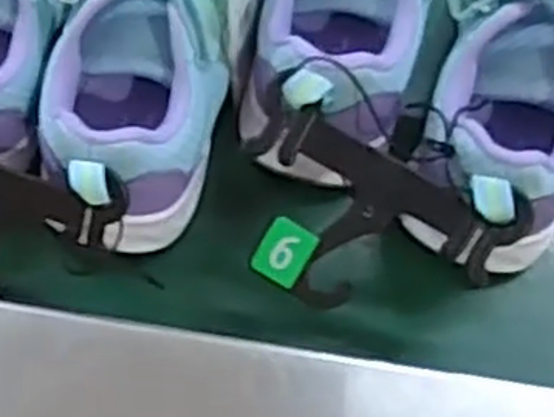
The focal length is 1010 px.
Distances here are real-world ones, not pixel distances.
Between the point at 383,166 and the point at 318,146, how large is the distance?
25mm

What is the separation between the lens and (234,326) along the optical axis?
402 millimetres

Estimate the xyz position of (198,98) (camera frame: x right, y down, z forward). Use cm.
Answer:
(-3.0, -4.2, 38.9)

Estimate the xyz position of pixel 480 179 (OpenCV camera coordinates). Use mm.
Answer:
(71, -10, 368)

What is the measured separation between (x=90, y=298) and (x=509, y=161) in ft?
0.541

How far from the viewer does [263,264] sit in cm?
37.8

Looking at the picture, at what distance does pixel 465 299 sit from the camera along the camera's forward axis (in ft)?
1.382

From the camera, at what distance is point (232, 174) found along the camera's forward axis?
0.425 metres

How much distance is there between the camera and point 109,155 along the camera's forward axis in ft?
1.179

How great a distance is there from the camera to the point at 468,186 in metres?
0.370

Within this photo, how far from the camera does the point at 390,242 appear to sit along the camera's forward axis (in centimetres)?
42.1

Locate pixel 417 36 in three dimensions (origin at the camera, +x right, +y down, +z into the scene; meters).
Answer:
(0.054, -0.067, 0.408)

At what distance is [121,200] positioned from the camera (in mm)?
356

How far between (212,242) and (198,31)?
0.083m

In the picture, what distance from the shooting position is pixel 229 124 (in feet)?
1.420

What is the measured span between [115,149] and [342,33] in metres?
0.132
